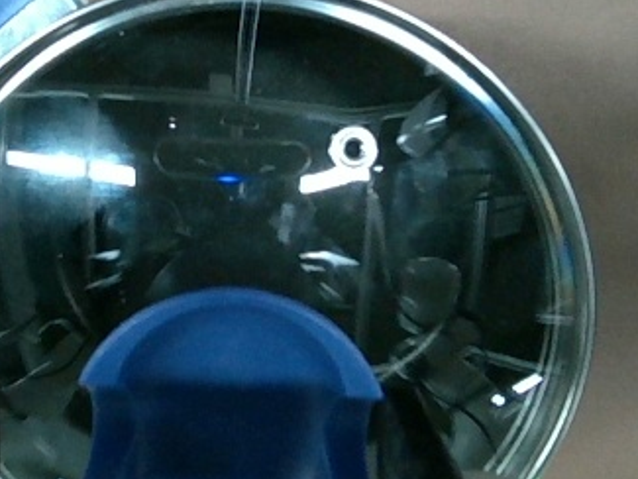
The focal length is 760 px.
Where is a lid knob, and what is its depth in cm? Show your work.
Pixel: (230, 426)
Edges: (93, 422), (370, 448)
Size in the image = √((370 − 93)² + (448 − 422)²) = 278 px
Real size ≈ 5.1 cm
Distance from the camera = focal length × real size ÷ size in the image = 760 × 5.1 ÷ 278 = 13.9 cm
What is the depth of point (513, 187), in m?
0.165
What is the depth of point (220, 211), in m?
0.166
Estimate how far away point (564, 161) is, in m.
0.258
